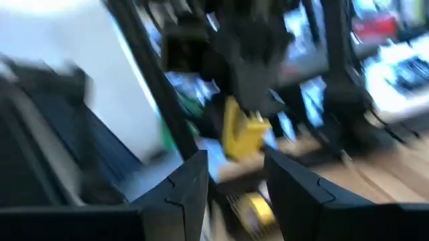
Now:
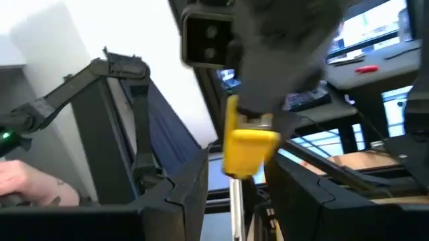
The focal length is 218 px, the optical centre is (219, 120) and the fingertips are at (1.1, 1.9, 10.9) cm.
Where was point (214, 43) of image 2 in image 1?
[185, 56]
